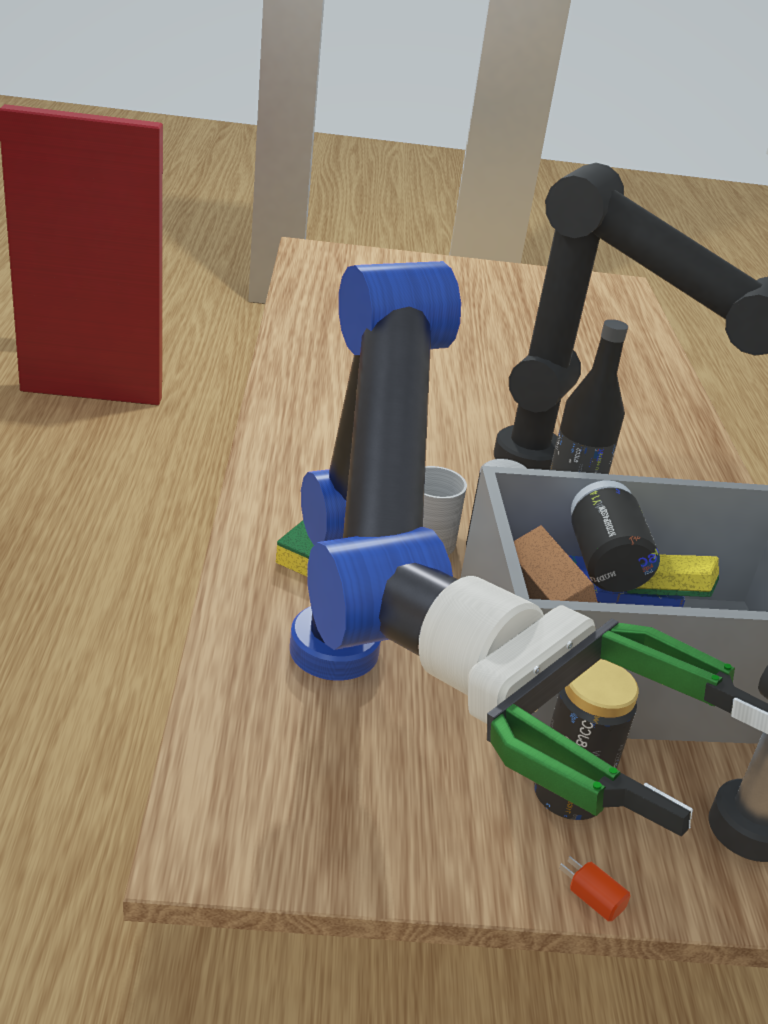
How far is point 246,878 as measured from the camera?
958 mm

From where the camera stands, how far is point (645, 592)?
1.210 metres

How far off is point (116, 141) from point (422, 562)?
6.794 ft

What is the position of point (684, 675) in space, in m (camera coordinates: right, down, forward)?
(0.187, 0.101, 0.676)

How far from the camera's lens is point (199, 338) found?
3266 mm

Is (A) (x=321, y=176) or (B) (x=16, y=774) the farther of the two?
(A) (x=321, y=176)

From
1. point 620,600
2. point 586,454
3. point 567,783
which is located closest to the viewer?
point 567,783

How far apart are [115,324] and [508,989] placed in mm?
1874

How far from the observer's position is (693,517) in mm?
1308

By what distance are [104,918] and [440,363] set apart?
3.383ft

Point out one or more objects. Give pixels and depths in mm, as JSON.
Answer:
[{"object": "jar", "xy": [613, 537], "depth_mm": 1146}]

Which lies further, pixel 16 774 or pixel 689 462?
pixel 16 774

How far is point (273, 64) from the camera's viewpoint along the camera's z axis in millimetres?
3124

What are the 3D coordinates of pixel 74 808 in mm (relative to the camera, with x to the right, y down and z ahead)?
(-503, 482, 1769)

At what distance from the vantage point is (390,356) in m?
0.872

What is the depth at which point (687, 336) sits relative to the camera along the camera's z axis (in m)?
3.713

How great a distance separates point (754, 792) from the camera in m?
1.020

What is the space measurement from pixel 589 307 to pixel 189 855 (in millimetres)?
1508
